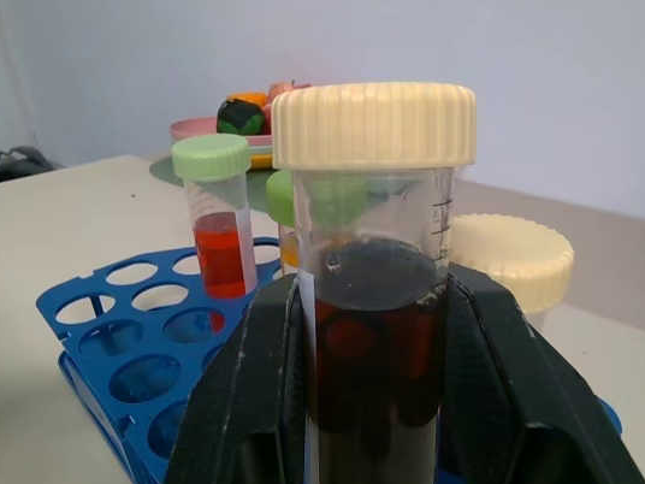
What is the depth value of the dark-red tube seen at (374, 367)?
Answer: 0.08 m.
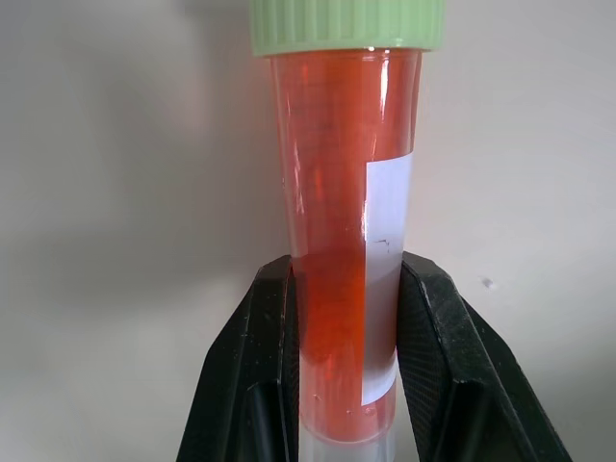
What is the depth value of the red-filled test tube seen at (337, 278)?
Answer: 0.08 m.
